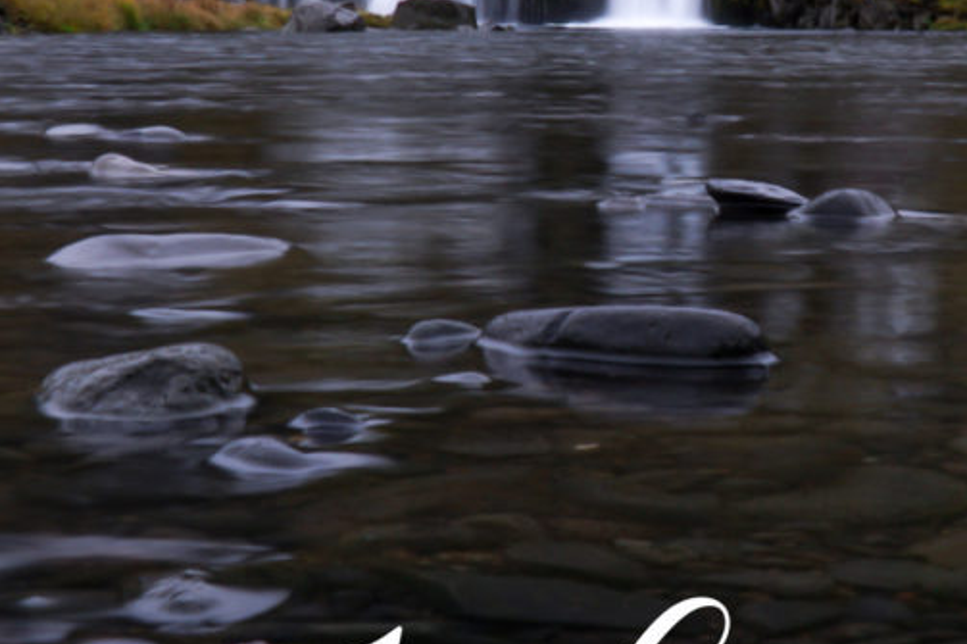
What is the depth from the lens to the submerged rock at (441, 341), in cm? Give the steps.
Edges: (401, 342), (481, 336)
Actual span across the view ~ 21.0 cm
Span in pixels = sqrt((481 - 401)**2 + (342 - 336)**2) = 80 px
Focal length ~ 1850 px
Distance = focal length * actual span / span in pixels = 1850 * 21.0 / 80 = 485.6 cm
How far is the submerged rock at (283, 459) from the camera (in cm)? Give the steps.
Edges: (210, 461), (378, 462)
Actual span across the view ~ 31.8 cm
Span in pixels = sqrt((378 - 210)**2 + (462 - 461)**2) = 168 px
Distance = focal length * actual span / span in pixels = 1850 * 31.8 / 168 = 350.2 cm
